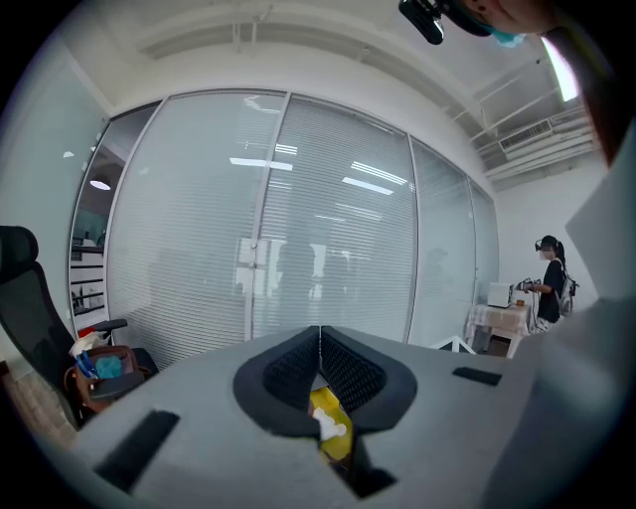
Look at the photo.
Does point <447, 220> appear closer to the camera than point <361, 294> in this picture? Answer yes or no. no
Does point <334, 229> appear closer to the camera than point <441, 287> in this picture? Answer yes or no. yes
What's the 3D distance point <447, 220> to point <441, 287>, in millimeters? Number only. 622
